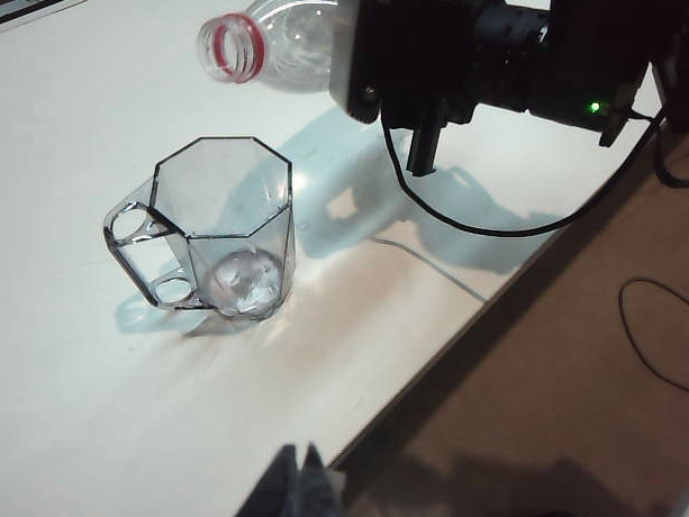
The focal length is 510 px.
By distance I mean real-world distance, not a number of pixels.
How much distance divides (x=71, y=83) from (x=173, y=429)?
36.2 cm

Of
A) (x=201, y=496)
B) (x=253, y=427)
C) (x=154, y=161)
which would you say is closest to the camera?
(x=201, y=496)

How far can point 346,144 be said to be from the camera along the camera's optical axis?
456 millimetres

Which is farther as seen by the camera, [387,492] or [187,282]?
[387,492]

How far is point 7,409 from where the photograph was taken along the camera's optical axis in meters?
0.310

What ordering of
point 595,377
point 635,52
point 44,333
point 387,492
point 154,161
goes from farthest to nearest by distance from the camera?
1. point 595,377
2. point 387,492
3. point 154,161
4. point 44,333
5. point 635,52

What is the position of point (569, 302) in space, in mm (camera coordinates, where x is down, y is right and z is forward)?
(115, 583, 1323)

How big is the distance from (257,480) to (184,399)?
6.8cm

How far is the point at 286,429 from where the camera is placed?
1.012ft

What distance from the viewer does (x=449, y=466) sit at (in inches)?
42.26

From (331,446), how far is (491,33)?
25.9 centimetres

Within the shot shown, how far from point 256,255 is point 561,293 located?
121.7 cm

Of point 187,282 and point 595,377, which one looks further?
point 595,377

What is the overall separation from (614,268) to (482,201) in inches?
45.54

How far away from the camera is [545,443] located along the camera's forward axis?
111.1 centimetres

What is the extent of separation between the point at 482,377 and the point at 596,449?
0.276 m

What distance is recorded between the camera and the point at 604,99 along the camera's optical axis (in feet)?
0.890

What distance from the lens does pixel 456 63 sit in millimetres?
307

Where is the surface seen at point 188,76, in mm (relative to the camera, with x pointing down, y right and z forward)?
(-178, -153, 504)

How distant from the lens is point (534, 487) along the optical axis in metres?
1.058

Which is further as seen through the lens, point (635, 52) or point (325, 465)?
point (325, 465)

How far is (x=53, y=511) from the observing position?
0.914 feet

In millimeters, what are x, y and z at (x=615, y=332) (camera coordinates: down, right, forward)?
(185, 680, 1280)
